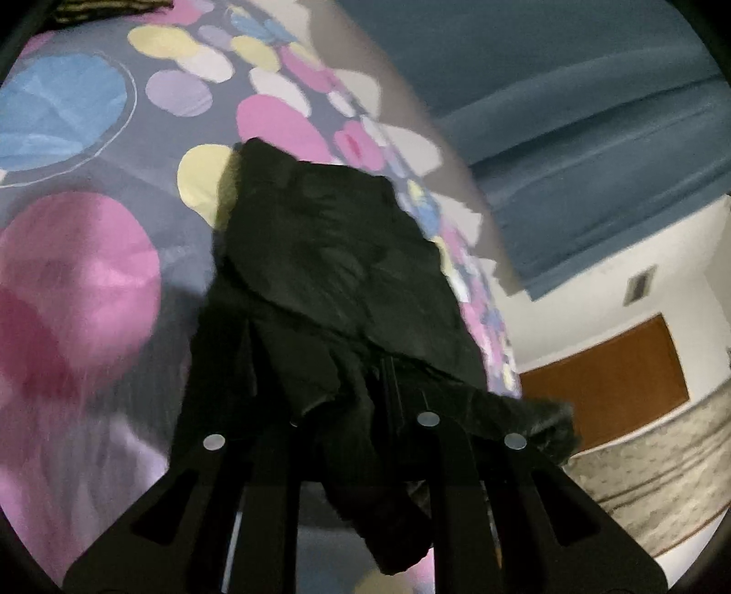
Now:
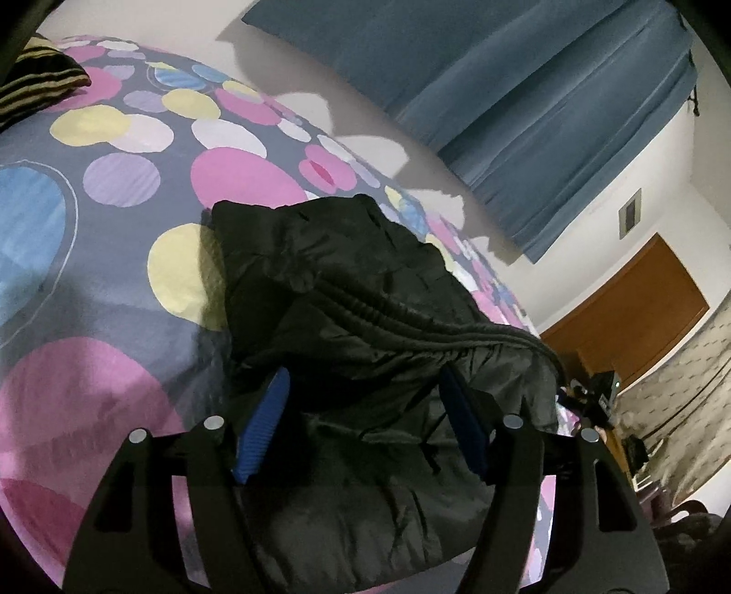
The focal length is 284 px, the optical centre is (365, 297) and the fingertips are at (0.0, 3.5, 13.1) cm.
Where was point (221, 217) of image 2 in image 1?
[251, 150]
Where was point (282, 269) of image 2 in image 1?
[286, 203]
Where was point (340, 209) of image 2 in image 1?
[357, 180]
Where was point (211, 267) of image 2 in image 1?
[230, 184]
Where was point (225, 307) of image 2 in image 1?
[230, 215]
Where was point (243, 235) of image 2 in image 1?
[264, 169]
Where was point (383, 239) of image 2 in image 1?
[387, 220]
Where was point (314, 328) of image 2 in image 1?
[295, 255]
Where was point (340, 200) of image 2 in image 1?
[360, 174]
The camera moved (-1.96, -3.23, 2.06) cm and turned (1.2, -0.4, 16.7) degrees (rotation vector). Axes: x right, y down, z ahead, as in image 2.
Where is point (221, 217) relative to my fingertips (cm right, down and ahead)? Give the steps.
Match in image 1: (251, 150)
Lens distortion: too large to triangulate
Estimated depth ≈ 19.0 cm
Right of the camera ≈ -10.9 cm
Down from the camera ≈ -6.1 cm
From the fingertips = (right, down, depth) − fingertips = (-10.9, -6.1, 19.0) − (0.0, 3.5, 13.1) = (-10.9, -9.6, 5.9) cm
If I closed now, would that point be between the fingertips? no
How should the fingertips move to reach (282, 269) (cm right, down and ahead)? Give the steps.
Match in image 1: (286, 203)
Lens distortion: too large to triangulate
Estimated depth ≈ 17.8 cm
Right of the camera ≈ -5.4 cm
Down from the camera ≈ -1.8 cm
From the fingertips = (right, down, depth) − fingertips = (-5.4, -1.8, 17.8) − (0.0, 3.5, 13.1) = (-5.4, -5.3, 4.7) cm
If I closed now, would that point be between the fingertips? no
